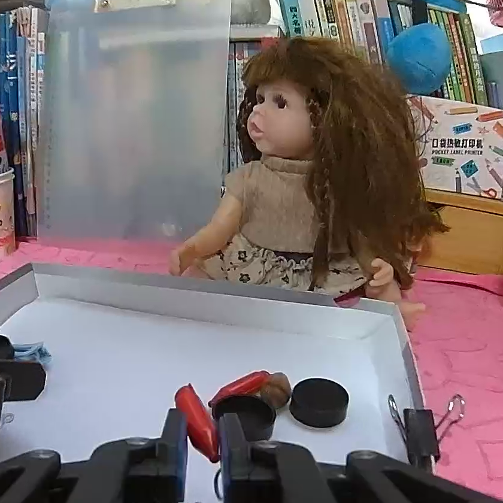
<question>Judging from the image, how far is the black binder clip at <421, 434> from the black disc at <318, 402>?</question>
<answer>0.068 m.</answer>
<question>Please check if the black disc at <318, 402>'s width goes beyond 0.08 m.</question>
<answer>No.</answer>
<question>the black binder clip at <421, 434> or the black disc at <318, 402> nearer to camera</question>
<answer>The black binder clip.</answer>
